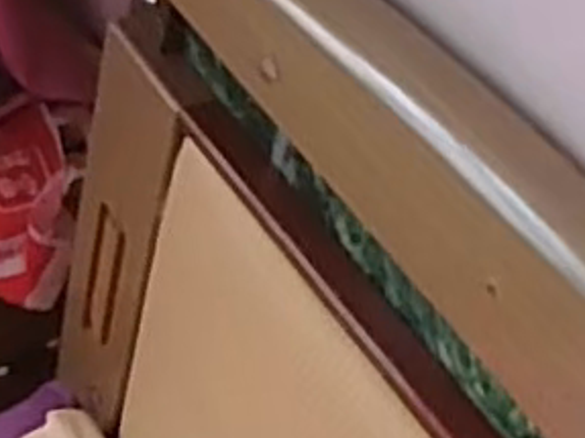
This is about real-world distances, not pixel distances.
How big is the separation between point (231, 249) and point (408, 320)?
145 millimetres

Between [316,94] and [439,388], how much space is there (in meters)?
0.179

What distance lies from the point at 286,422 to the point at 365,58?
10.68 inches

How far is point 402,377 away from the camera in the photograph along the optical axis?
73.7cm

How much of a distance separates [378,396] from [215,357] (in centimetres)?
19.4

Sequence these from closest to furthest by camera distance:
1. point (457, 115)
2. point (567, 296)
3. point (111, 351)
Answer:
1. point (567, 296)
2. point (457, 115)
3. point (111, 351)

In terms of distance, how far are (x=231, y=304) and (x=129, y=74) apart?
0.582ft

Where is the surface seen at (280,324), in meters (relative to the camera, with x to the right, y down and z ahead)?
(-0.008, 0.067, 0.812)

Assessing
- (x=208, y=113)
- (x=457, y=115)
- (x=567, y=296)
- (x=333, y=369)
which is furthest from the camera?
(x=208, y=113)

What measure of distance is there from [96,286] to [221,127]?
251 millimetres

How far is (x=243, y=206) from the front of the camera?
0.818 metres

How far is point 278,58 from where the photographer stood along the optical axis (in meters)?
0.738

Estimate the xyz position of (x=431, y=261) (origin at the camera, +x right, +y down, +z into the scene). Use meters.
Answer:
(0.071, 0.022, 0.661)

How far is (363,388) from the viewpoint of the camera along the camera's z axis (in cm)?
75.6

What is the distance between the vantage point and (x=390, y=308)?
757 mm

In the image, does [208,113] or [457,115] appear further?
[208,113]

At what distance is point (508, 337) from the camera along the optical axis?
0.630 m

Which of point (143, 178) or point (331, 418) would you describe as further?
point (143, 178)

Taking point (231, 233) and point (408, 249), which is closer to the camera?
point (408, 249)

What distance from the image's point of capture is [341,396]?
2.543 ft

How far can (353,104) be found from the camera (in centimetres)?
69.3

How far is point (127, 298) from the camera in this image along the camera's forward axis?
1.017 meters

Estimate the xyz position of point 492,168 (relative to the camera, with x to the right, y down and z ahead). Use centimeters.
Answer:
(9.8, -2.5, 63.9)
